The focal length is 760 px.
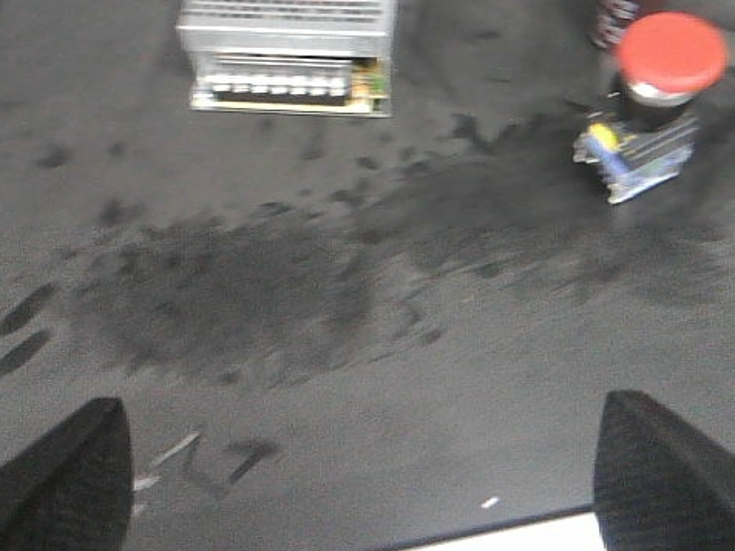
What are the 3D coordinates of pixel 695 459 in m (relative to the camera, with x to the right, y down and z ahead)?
(0.041, 0.023, 0.097)

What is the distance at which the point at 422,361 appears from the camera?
1.014 feet

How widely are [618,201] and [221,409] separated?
7.57 inches

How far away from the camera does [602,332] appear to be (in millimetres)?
310

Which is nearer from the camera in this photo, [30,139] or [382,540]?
[382,540]

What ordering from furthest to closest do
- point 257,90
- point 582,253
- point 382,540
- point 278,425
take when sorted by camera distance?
point 257,90, point 582,253, point 278,425, point 382,540

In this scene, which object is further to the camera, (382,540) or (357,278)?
(357,278)

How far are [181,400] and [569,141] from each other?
0.686ft

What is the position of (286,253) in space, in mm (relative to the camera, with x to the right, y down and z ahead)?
(-36, -10, 338)

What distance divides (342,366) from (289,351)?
23 millimetres

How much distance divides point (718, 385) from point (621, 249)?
0.067 m

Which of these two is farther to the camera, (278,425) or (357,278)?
(357,278)

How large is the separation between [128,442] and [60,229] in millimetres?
261

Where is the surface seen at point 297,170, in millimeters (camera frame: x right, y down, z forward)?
(-33, -50, 359)

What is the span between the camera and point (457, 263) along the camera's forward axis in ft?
1.082

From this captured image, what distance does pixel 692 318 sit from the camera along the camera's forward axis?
31.0 cm

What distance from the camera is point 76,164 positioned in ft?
1.212

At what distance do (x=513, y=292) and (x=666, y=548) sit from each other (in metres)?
0.225

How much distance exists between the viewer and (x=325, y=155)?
14.27 inches

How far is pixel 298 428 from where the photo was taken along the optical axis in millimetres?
300

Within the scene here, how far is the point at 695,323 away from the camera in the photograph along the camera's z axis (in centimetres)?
31.0

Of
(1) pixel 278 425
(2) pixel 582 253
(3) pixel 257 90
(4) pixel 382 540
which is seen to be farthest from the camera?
(3) pixel 257 90

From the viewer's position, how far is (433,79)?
38.0 cm
